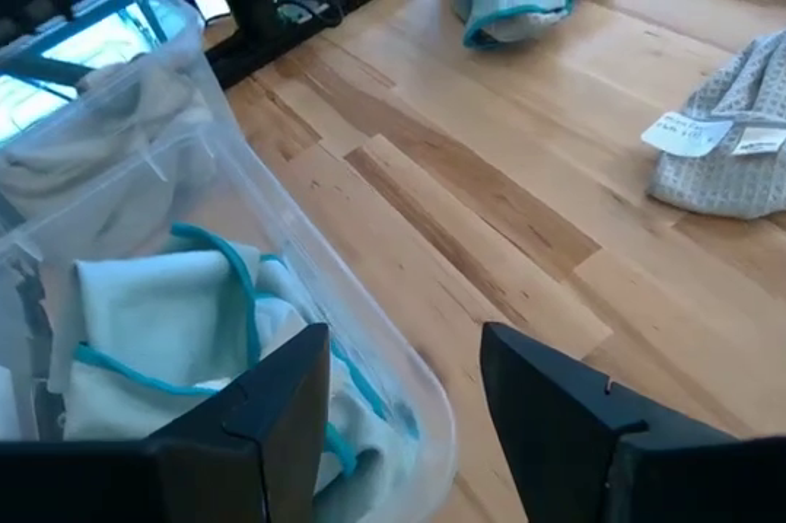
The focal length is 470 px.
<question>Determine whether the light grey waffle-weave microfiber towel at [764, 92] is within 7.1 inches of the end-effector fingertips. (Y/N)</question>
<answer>N.</answer>
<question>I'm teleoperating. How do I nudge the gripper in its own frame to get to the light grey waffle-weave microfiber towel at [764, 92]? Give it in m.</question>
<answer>It's 0.28 metres right, 0.05 metres up and 0.28 metres forward in the gripper's frame.</answer>
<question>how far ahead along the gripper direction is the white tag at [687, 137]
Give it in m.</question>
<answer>0.26 metres in the pointing direction.</answer>
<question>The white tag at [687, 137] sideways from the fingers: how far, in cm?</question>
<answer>I'd say 22 centimetres right.</answer>
